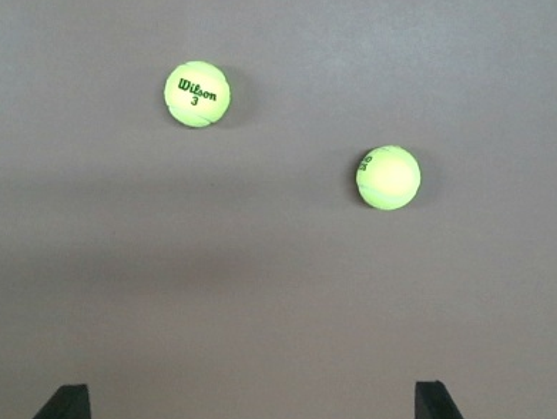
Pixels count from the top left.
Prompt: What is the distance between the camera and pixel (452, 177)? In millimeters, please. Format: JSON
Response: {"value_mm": 630}

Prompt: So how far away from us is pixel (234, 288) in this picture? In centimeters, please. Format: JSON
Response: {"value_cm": 66.3}

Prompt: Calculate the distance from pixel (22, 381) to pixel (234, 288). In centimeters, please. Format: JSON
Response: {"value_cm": 29.2}

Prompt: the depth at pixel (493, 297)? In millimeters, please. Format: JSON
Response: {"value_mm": 658}

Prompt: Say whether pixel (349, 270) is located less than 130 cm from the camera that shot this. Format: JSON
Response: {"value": true}

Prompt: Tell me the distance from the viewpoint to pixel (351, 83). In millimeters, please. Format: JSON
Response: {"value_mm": 611}

